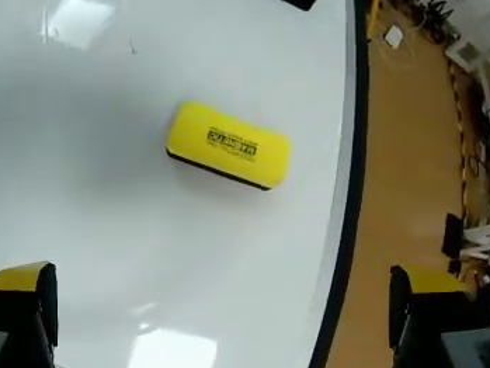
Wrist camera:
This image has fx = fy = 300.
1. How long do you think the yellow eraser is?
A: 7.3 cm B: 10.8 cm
B
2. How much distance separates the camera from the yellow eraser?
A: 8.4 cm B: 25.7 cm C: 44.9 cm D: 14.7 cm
B
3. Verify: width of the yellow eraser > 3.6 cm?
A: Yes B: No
A
